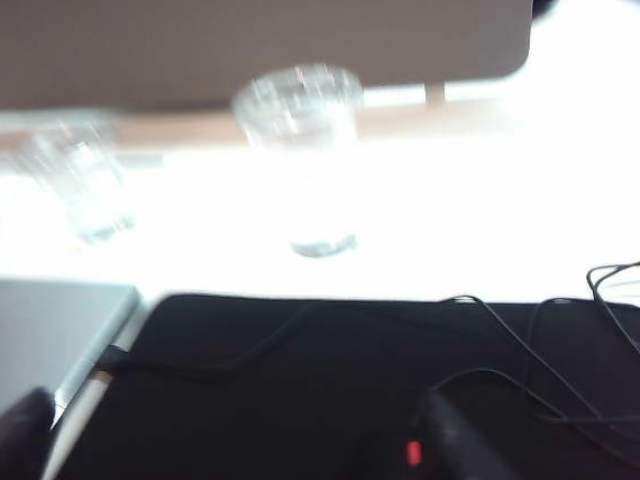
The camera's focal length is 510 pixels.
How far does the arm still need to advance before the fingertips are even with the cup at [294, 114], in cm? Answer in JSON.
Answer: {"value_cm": 27.7}
